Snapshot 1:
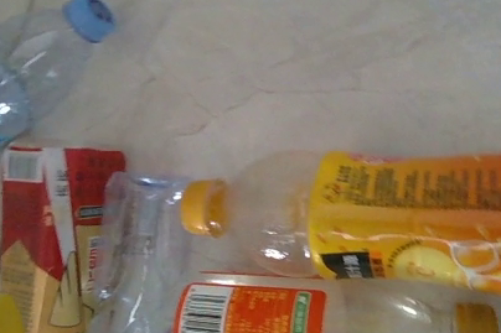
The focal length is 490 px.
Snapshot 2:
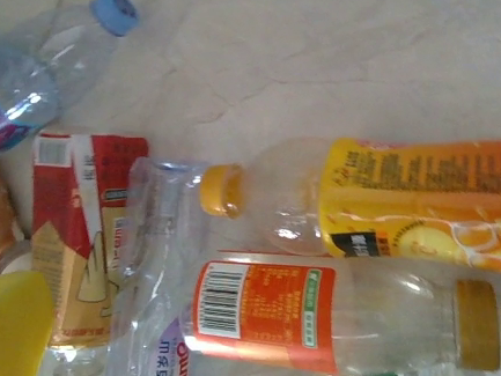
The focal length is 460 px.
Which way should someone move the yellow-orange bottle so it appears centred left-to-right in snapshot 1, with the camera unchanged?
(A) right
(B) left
(B)
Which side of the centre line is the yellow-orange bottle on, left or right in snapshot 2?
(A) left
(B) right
(B)
